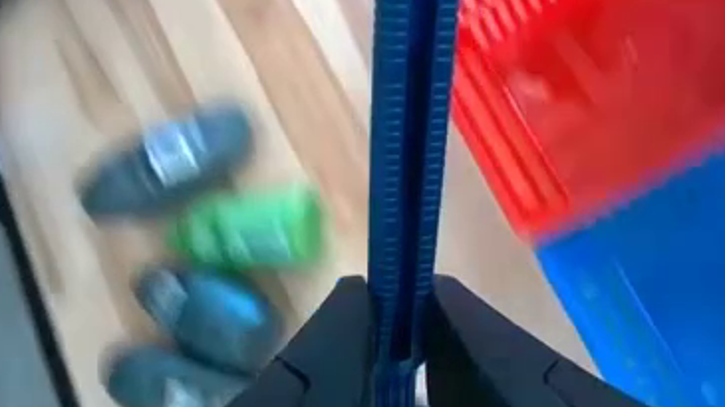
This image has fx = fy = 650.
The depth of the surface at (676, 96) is 26.5 cm.
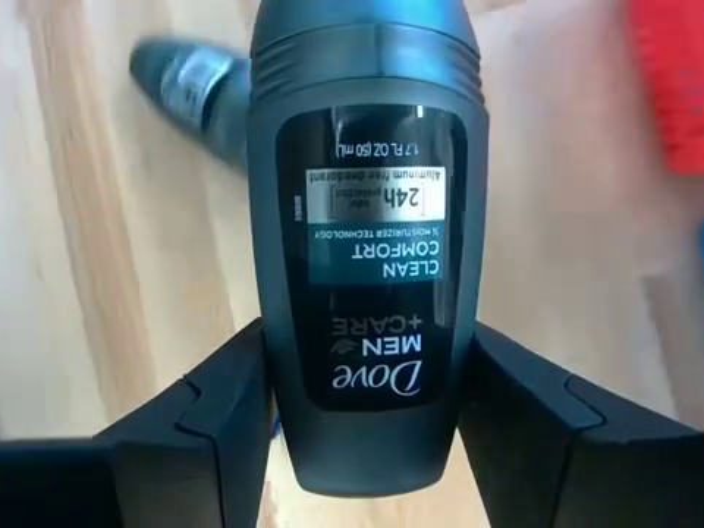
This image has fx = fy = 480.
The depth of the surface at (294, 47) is 8.1 cm.
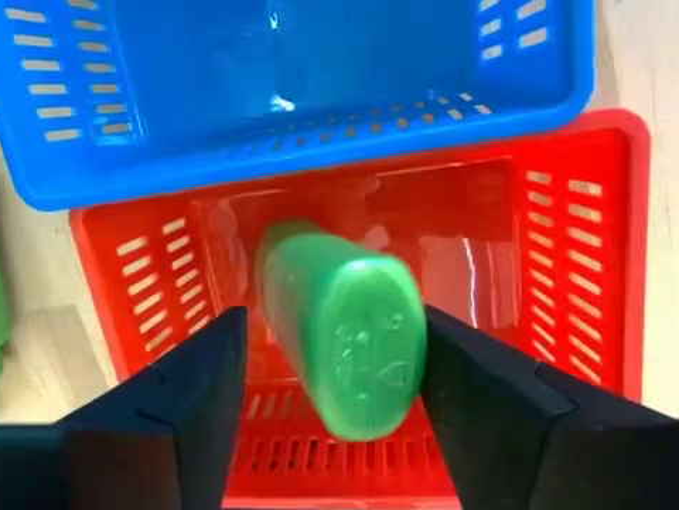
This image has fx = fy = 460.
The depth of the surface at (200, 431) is 6.7 cm.
